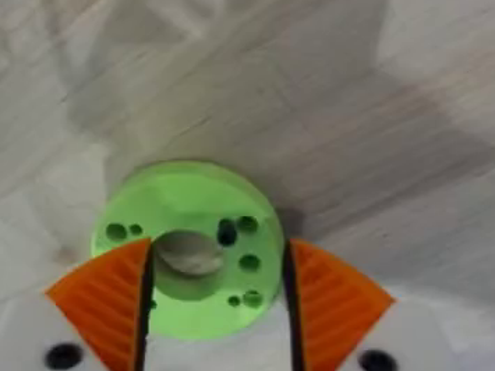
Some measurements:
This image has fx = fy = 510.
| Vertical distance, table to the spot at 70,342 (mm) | 134 |
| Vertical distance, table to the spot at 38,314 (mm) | 126 |
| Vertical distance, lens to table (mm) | 207 |
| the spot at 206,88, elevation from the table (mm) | 0 |
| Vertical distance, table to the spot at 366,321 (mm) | 122 |
